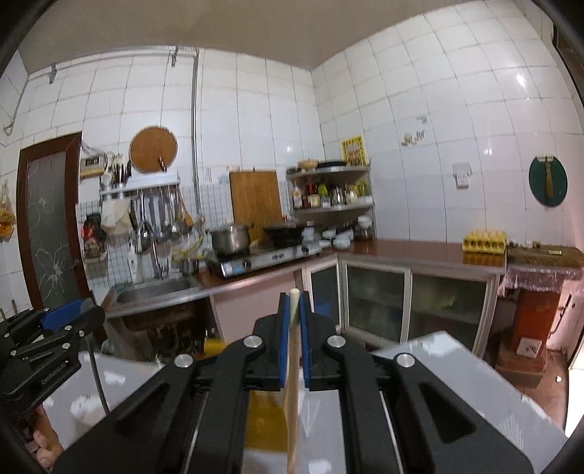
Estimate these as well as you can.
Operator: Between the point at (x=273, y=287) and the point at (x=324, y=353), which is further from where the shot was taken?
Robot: In terms of distance to the camera, between the point at (x=324, y=353) and the point at (x=273, y=287) the larger belongs to the point at (x=273, y=287).
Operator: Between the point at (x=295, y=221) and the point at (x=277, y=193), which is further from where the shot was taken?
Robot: In terms of distance to the camera, between the point at (x=277, y=193) and the point at (x=295, y=221) the larger belongs to the point at (x=277, y=193).
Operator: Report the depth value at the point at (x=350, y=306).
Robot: The distance between the camera and the point at (x=350, y=306) comes out to 1.57 m.
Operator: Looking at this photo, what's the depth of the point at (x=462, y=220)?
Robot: In this image, the depth of the point at (x=462, y=220) is roughly 1.27 m.
